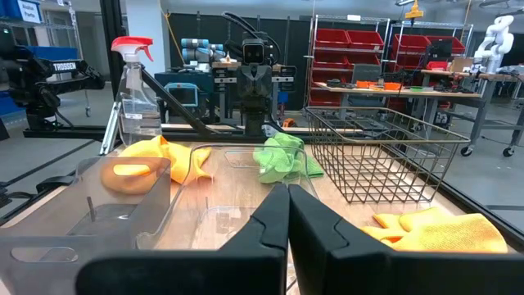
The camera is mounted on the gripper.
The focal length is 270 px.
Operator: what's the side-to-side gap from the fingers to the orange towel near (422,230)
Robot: 16 cm to the right
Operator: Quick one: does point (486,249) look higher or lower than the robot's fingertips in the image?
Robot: Lower
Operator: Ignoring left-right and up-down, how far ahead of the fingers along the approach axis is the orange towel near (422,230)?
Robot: 14 cm
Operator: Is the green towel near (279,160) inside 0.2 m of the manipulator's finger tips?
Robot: Nope
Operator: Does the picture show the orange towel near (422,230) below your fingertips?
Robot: Yep
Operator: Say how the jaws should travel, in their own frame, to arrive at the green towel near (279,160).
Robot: 2 cm to the right; 15 cm down; 39 cm forward
